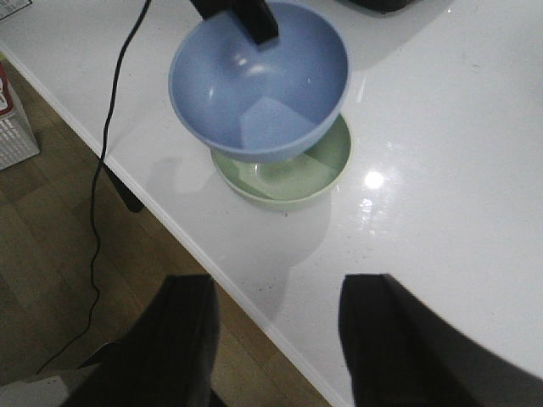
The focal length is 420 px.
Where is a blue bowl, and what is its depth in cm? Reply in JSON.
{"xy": [263, 102], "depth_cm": 36.9}
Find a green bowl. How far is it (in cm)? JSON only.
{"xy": [282, 186], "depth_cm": 43.2}
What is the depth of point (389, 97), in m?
0.493
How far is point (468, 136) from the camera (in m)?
0.462
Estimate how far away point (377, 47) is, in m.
0.533
